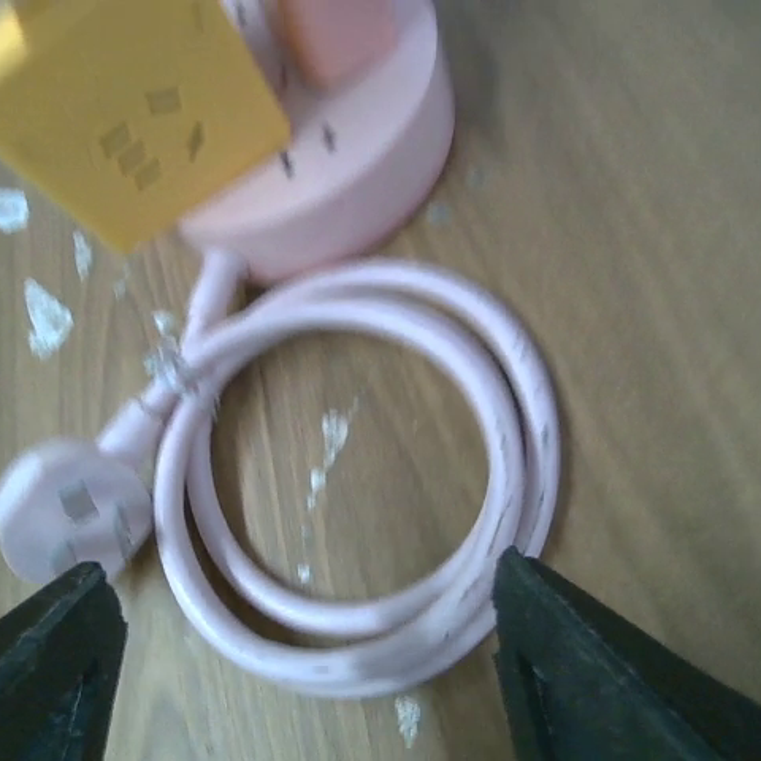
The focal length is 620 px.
Input: Would the hand remain short of the yellow cube adapter following a 0.2 meters forward move along its axis? Write 1 for yes and 0 for no.
Output: 0
Input: Along the gripper's forward direction, how far do the fingertips have left to the pink plug block seen at (336, 38)?
Output: 0.110 meters
Input: Are you pointing at the yellow cube adapter closely enough that the miss is under 0.05 meters? Write 1 for yes and 0 for no.
Output: 0
